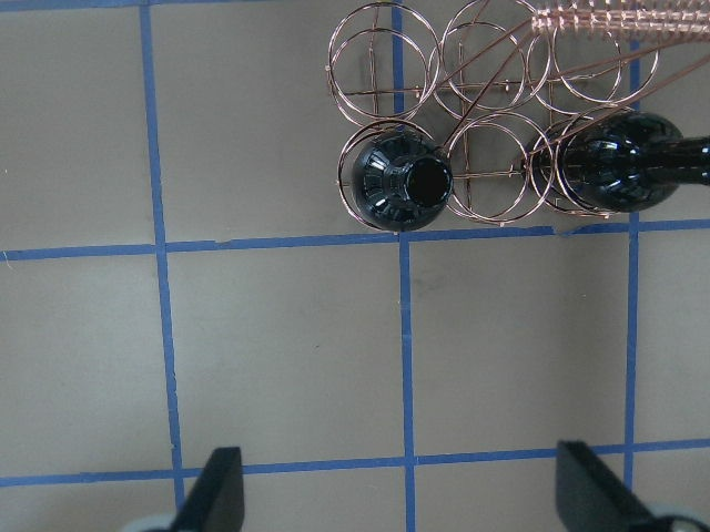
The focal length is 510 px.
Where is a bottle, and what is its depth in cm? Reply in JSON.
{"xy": [403, 177], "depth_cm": 26.7}
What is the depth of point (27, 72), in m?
0.492
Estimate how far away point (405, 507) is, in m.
0.552
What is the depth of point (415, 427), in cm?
54.3
